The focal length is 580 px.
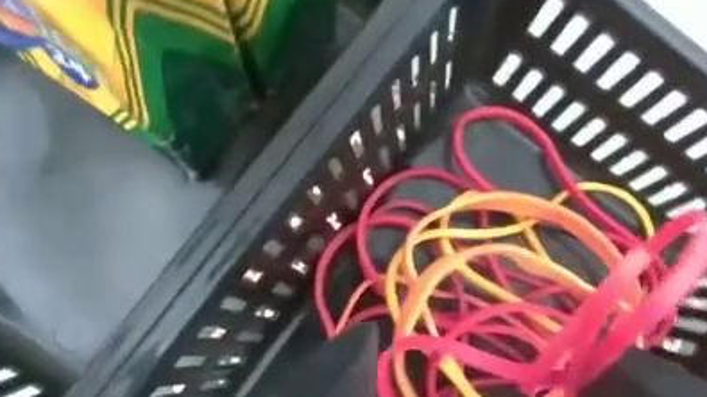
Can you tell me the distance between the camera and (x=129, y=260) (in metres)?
0.158

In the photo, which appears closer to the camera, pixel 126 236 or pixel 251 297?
pixel 251 297

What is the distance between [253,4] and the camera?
11.6 cm

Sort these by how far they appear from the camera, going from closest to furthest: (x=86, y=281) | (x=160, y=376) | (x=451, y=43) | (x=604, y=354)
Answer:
(x=604, y=354) → (x=160, y=376) → (x=451, y=43) → (x=86, y=281)

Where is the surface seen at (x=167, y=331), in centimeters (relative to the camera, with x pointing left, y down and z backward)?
(3.2, 2.3, -10.4)

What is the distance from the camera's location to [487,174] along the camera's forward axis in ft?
0.526

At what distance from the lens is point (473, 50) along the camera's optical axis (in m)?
0.149

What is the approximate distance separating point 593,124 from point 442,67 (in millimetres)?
43

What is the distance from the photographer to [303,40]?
14.9 centimetres

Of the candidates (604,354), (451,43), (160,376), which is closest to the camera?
(604,354)

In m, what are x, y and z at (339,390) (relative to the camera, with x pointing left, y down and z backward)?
(0.002, 0.025, -0.076)

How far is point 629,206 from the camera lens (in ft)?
0.511

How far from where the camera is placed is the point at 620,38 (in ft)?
0.397

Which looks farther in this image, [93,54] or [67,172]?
[67,172]

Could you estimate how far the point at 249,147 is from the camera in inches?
6.40

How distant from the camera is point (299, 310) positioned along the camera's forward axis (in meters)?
0.151

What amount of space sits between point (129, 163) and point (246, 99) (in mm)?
37

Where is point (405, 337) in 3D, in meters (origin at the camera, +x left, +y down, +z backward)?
(-0.012, 0.032, -0.131)

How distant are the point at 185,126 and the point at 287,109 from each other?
0.036 metres

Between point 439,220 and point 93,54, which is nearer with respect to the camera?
point 93,54

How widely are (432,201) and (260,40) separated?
60mm

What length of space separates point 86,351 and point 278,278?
59mm

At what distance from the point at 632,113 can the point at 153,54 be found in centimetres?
10.5
